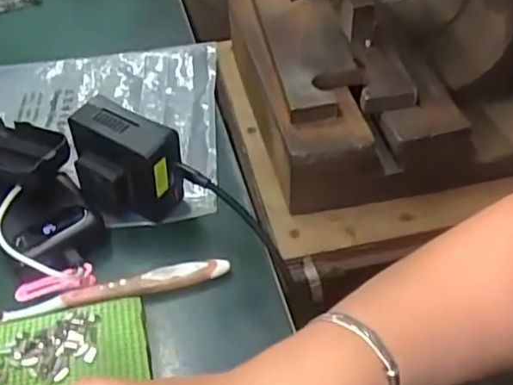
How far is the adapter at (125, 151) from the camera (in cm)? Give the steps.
Edges: (109, 99), (109, 214)
Actual size across the line of sight ≈ 8.3 cm
Apparent size = 214 - 99 = 115 px
Focal length ≈ 590 px
Depth = focal length * actual size / apparent size = 590 * 8.3 / 115 = 42.6 cm
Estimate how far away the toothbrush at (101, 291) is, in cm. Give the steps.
Edges: (3, 312), (231, 267)
Actual size across the line of sight ≈ 15.6 cm
Apparent size = sqrt((231 - 3)^2 + (312 - 267)^2) = 232 px
Depth = focal length * actual size / apparent size = 590 * 15.6 / 232 = 39.7 cm
